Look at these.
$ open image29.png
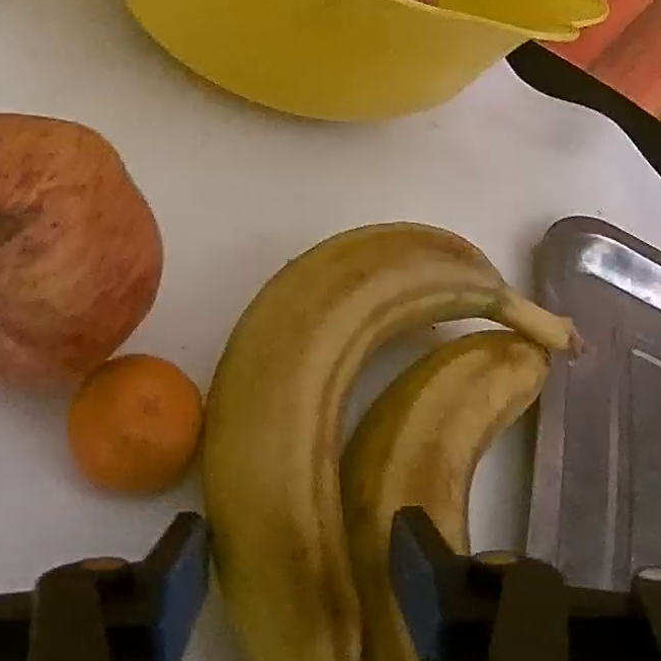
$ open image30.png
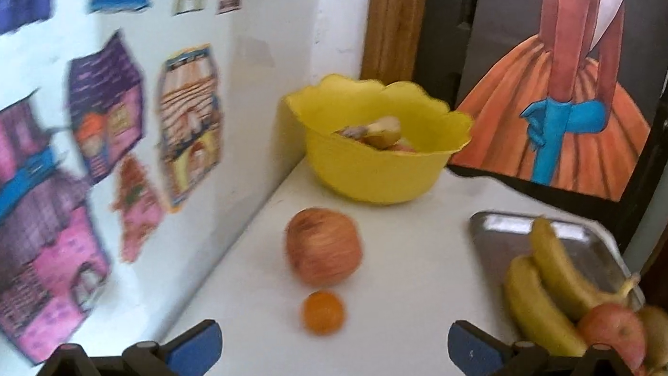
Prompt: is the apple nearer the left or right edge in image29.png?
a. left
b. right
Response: a

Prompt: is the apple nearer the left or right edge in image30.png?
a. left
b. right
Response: b

